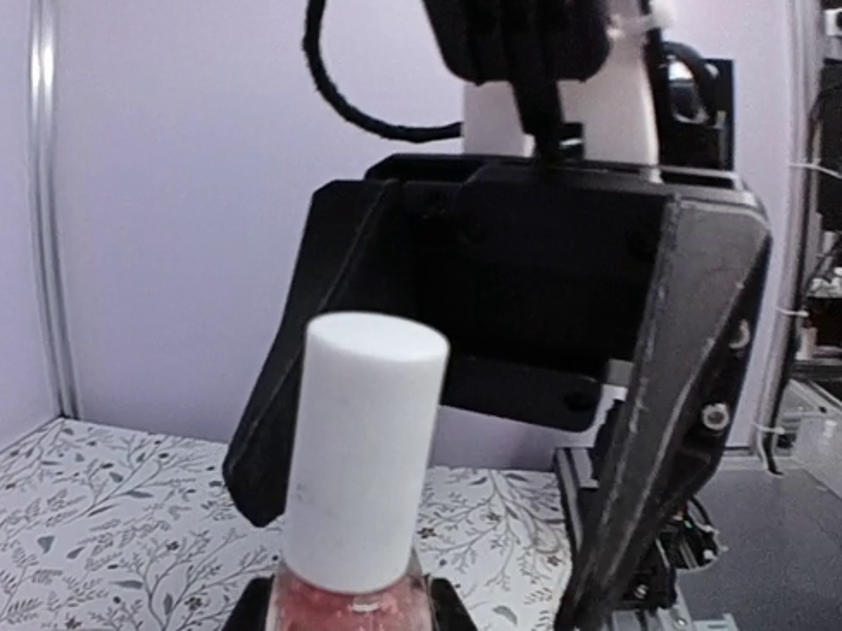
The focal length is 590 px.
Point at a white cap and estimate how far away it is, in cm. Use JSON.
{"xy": [373, 366], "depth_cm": 5.8}
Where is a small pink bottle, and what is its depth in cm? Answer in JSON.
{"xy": [349, 616], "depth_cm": 6.1}
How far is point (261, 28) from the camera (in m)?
0.68
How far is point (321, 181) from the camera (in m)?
0.70
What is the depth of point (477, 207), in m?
0.13
